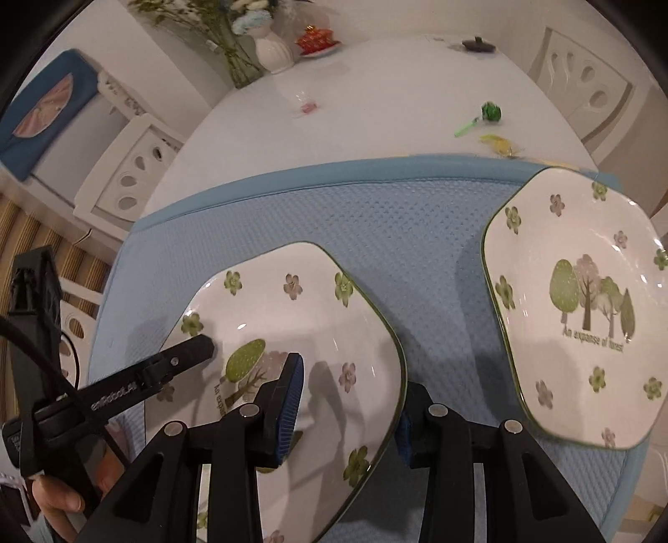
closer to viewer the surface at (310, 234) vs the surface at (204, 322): surface at (204, 322)
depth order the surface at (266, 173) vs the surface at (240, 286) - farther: surface at (266, 173)
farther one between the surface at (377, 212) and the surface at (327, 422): surface at (377, 212)
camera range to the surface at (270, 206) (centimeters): 24.1
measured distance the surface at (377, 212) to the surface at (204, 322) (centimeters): 15.9
